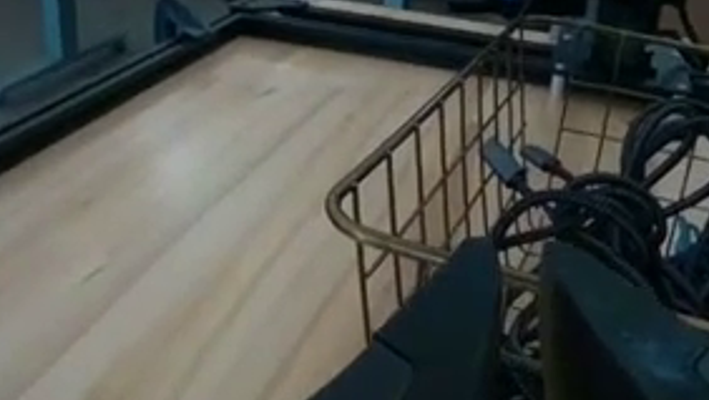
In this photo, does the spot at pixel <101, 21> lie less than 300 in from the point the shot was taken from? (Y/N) Y.
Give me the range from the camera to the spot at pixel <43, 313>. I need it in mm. Its depth is about 399 mm.
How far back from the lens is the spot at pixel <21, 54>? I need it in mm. Maybe 3383 mm.
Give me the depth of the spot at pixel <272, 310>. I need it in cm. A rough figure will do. That's 41 cm.
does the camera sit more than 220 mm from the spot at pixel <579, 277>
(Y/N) N.
